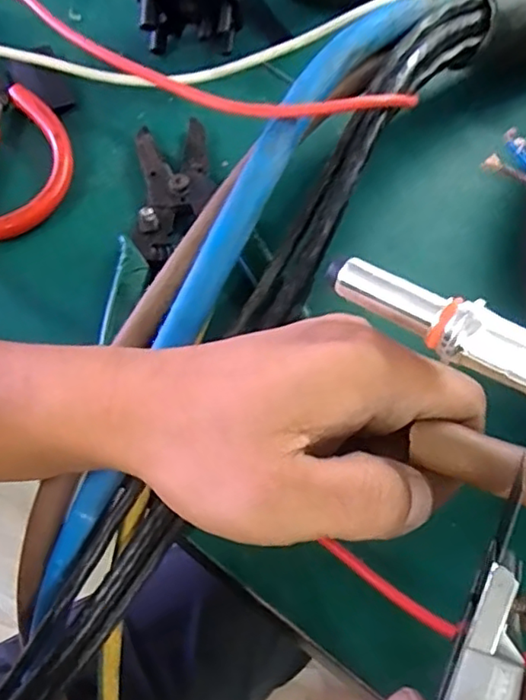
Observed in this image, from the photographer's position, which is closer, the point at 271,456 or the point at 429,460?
the point at 271,456

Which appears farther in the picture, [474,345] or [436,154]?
[436,154]

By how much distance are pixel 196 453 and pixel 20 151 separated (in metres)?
0.257

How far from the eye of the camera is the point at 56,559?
23.8 centimetres

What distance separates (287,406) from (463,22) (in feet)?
0.847

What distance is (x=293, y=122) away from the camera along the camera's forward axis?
0.918ft

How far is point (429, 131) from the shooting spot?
368 mm

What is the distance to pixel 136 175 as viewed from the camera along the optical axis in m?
0.333

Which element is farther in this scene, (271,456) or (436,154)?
(436,154)

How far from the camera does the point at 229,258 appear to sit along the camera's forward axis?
0.262m

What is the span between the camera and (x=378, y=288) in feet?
0.596

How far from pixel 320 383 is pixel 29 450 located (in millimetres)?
107

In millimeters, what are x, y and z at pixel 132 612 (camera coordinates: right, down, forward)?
(-105, 213, 435)

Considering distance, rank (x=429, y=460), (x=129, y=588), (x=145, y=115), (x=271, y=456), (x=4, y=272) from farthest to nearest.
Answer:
1. (x=145, y=115)
2. (x=4, y=272)
3. (x=129, y=588)
4. (x=429, y=460)
5. (x=271, y=456)

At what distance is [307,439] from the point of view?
163mm

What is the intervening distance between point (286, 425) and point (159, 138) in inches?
9.47

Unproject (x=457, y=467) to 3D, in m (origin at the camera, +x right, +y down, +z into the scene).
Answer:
(0.056, 0.037, 0.178)

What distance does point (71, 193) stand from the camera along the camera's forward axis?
1.085 feet

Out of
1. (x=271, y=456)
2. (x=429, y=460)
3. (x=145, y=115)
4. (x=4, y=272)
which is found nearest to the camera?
(x=271, y=456)

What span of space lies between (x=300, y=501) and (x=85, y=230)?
0.715 feet

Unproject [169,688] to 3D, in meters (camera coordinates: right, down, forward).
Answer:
(-0.076, 0.274, 0.430)

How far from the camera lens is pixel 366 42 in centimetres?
30.6

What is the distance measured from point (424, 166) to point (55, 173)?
19.9 centimetres
